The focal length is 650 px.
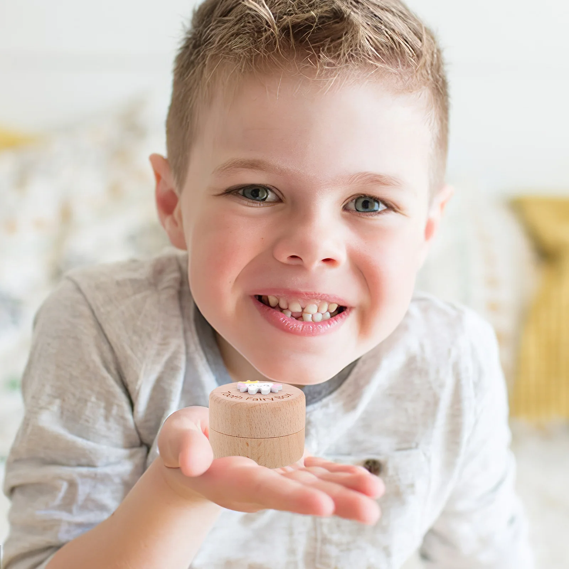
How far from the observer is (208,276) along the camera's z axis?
458 mm

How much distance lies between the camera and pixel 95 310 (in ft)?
1.82

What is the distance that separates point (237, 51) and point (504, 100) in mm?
1039

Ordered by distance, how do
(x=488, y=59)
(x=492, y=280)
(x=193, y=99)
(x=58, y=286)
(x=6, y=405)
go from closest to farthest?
(x=193, y=99)
(x=58, y=286)
(x=6, y=405)
(x=492, y=280)
(x=488, y=59)

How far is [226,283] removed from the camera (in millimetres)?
450

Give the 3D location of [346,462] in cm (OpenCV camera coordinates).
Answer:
(6, 16, 58)

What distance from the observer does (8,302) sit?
3.25ft

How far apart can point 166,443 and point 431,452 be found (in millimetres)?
332

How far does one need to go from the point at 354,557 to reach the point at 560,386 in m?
0.50

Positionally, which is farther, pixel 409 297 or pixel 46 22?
pixel 46 22

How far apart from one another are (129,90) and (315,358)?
3.73 feet

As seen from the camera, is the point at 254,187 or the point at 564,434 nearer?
the point at 254,187

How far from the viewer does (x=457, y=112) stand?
1360mm

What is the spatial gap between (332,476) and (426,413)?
31 centimetres

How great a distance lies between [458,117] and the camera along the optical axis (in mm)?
1360

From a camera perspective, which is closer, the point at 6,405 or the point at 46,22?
the point at 6,405

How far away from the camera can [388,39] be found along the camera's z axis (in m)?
0.46

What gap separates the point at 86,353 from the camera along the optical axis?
54 centimetres

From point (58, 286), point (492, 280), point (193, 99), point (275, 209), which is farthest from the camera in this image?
point (492, 280)

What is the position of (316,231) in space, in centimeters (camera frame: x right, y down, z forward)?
(2, -3, 41)

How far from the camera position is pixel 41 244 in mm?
1106

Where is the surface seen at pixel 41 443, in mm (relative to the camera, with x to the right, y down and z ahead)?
(-191, 124, 509)

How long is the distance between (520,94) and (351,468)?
1.22m
